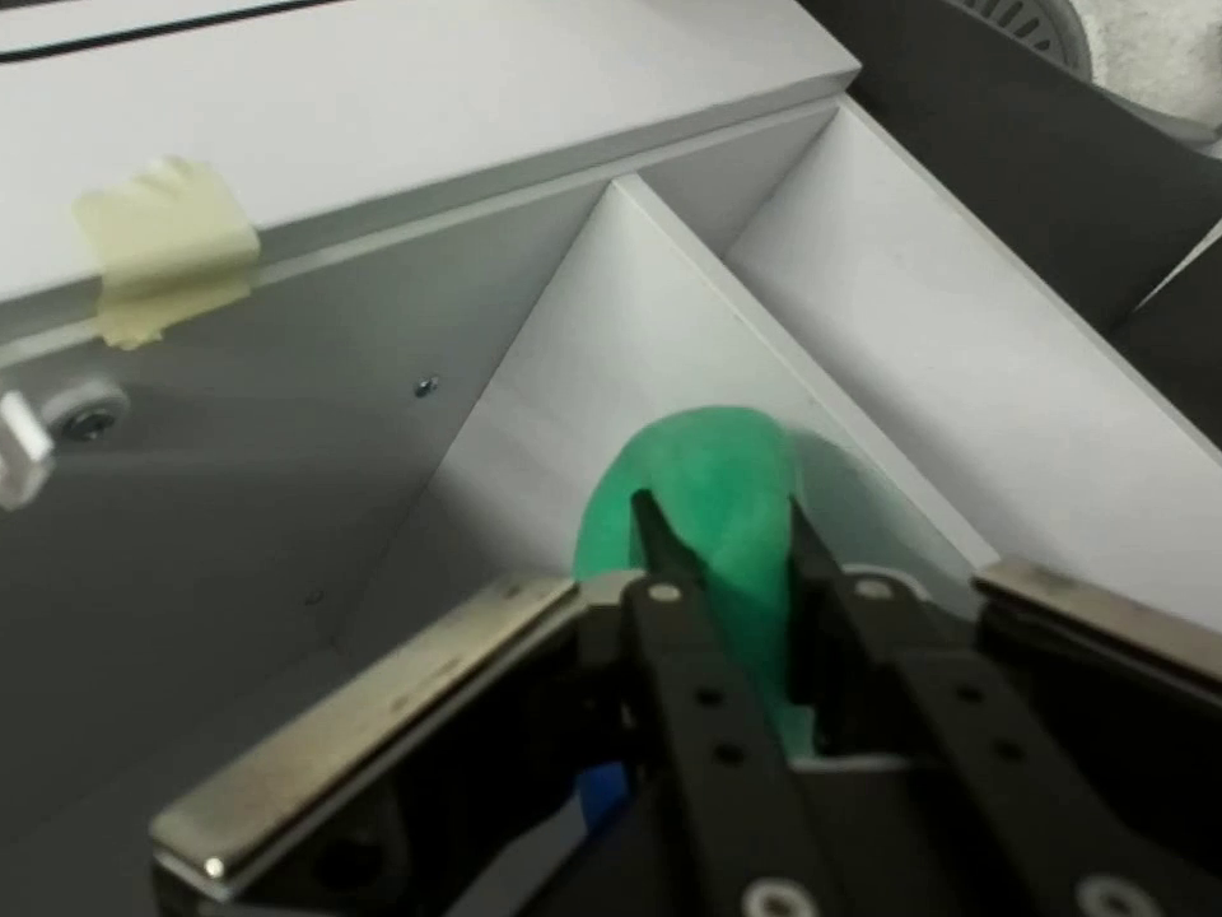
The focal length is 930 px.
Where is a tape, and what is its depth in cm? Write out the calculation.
Position in the image: (172, 240)
Edge pixels: (102, 275), (242, 213)
Apparent span = sqrt((242 - 102)**2 + (275 - 213)**2) = 153 px
Real span ~ 2.3 cm
Distance = focal length * real span / apparent span = 930 * 2.3 / 153 = 14.0 cm
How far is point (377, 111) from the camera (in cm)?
17.3
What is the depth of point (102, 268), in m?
0.129
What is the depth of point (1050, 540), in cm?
29.6
